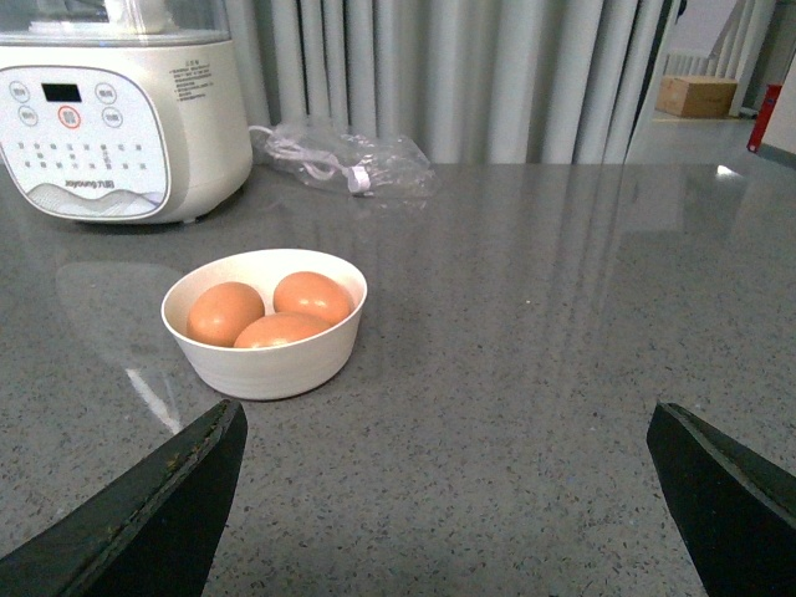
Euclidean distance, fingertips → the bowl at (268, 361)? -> 16.4cm.
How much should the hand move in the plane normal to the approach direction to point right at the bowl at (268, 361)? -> 7.4cm to the left, then 7.8cm down.
